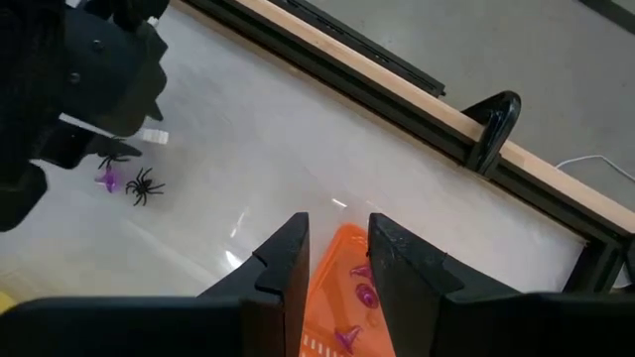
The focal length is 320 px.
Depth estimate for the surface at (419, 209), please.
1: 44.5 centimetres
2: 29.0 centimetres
2
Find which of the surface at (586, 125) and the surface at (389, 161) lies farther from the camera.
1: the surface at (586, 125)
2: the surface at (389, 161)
1
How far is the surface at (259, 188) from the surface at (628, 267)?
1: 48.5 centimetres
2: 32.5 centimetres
2
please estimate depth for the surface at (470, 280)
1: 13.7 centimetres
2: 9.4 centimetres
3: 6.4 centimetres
3
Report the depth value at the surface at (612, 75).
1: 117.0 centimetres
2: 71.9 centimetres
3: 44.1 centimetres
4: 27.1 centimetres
1
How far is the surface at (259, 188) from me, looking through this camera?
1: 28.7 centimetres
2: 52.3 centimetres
1
